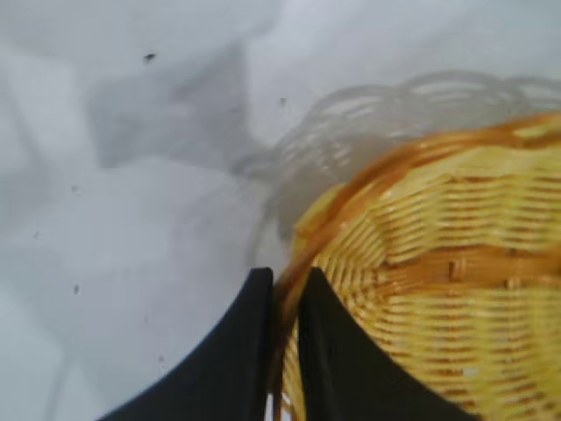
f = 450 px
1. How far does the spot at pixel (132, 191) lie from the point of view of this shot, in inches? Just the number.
5.8
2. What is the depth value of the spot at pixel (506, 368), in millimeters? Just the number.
159
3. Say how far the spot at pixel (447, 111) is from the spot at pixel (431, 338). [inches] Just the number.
2.9
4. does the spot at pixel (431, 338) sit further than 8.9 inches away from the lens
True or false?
false
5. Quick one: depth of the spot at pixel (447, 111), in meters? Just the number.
0.143
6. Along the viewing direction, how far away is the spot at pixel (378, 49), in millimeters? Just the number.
135
